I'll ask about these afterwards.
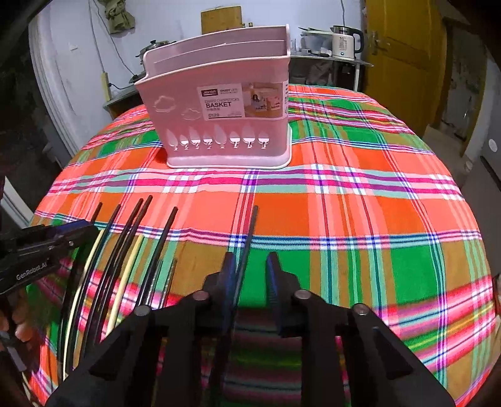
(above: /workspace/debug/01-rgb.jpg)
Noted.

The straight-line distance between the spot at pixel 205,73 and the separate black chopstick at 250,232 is 13 centimetres.
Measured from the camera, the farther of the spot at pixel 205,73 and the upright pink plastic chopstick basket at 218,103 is the upright pink plastic chopstick basket at 218,103.
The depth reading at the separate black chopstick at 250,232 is 14 centimetres.
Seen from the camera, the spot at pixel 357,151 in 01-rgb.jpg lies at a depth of 19 centimetres.
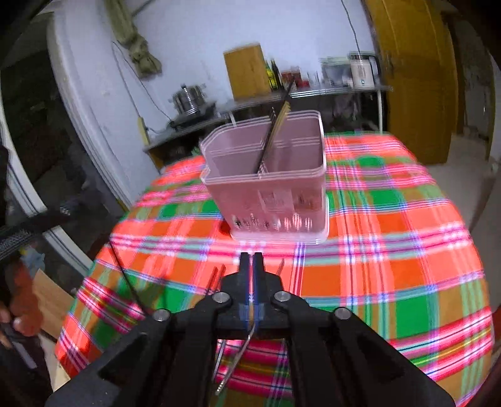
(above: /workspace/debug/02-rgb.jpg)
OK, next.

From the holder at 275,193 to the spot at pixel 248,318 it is 15 centimetres.
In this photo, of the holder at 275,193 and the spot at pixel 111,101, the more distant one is the spot at pixel 111,101.
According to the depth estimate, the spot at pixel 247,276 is 9 centimetres from the camera.
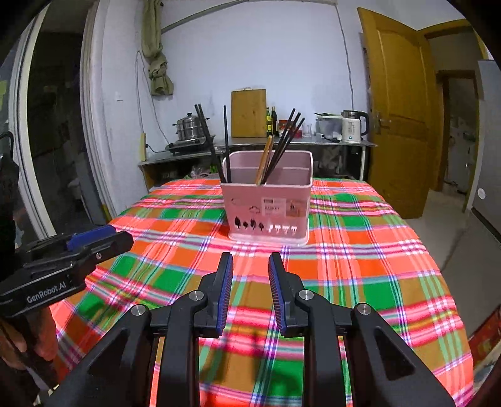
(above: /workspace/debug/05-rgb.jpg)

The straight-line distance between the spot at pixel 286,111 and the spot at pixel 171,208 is 144 centimetres.
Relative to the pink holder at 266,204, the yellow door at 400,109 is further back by 72 centimetres.
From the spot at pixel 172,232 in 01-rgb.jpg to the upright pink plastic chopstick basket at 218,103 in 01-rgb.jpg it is 12 centimetres.
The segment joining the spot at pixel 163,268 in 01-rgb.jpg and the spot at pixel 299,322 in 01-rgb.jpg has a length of 11 centimetres.
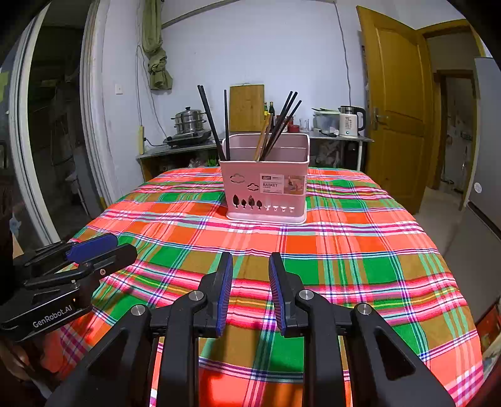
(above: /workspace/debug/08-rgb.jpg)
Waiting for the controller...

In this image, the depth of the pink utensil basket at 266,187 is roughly 31 centimetres.
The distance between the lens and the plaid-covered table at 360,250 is 24 centimetres.
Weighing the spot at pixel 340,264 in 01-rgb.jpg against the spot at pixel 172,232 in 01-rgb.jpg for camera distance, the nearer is the spot at pixel 340,264 in 01-rgb.jpg.
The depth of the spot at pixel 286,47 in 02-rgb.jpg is 108 centimetres.
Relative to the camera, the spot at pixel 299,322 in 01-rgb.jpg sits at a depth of 7 centimetres.
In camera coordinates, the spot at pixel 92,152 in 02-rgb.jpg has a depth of 98 centimetres.
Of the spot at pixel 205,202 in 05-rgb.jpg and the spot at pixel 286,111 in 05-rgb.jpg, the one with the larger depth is the spot at pixel 286,111 in 05-rgb.jpg.
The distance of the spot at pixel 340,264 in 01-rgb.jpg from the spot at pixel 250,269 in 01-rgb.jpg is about 6 centimetres.
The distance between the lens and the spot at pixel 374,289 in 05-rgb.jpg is 20 centimetres.
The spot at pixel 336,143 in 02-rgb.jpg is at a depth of 44 centimetres.
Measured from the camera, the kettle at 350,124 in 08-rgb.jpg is 111 centimetres away.
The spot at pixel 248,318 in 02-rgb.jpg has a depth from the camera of 7 centimetres.
